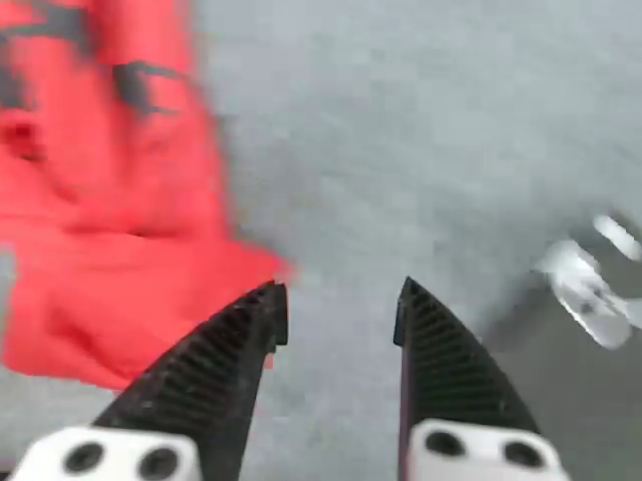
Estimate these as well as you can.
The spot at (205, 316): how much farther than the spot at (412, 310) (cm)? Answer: 12.2 centimeters.
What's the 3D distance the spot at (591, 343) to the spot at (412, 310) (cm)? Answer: 15.1 centimeters.
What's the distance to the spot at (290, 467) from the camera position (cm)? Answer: 28.1 centimeters.
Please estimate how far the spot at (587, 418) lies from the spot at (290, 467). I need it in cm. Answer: 16.9 centimeters.
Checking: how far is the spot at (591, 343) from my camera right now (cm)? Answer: 22.2 centimeters.
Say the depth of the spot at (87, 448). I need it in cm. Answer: 7.4 centimeters.
